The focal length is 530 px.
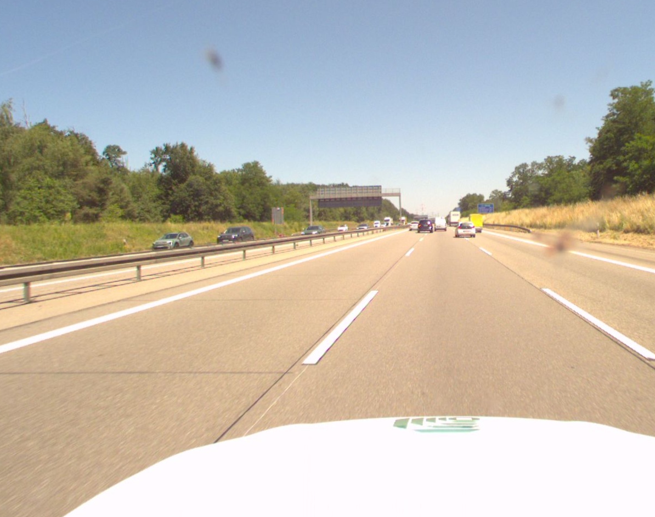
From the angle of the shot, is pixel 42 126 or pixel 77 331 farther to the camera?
pixel 42 126

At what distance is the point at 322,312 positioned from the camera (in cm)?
910

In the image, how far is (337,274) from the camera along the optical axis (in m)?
15.3

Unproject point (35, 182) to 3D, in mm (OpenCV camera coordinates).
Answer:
(-30260, -8418, 63987)

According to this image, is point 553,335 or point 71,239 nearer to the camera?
point 553,335

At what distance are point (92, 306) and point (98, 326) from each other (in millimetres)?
2161

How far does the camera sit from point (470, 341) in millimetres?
6442

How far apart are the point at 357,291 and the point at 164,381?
256 inches

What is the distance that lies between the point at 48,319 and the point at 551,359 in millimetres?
7962

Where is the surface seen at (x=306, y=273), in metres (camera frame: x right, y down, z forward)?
(-0.45, 0.40, 15.90)

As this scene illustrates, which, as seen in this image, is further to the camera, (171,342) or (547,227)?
(547,227)

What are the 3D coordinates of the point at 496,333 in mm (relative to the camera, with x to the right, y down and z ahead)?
(2248, 979, 6788)

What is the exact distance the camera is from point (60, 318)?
9.72 metres

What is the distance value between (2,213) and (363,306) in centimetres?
5763

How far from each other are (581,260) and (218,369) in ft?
50.8

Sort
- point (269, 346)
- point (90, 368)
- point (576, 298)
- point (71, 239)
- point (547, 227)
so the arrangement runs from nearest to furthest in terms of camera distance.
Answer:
point (90, 368)
point (269, 346)
point (576, 298)
point (71, 239)
point (547, 227)

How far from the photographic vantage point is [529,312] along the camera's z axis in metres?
8.14

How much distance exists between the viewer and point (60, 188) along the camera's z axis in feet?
195

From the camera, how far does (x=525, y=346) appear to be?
6048mm

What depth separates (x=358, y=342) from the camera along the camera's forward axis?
265 inches

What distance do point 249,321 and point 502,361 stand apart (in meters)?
4.24

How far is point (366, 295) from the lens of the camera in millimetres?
10830

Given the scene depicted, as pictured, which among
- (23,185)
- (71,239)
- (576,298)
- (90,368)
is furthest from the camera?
(23,185)
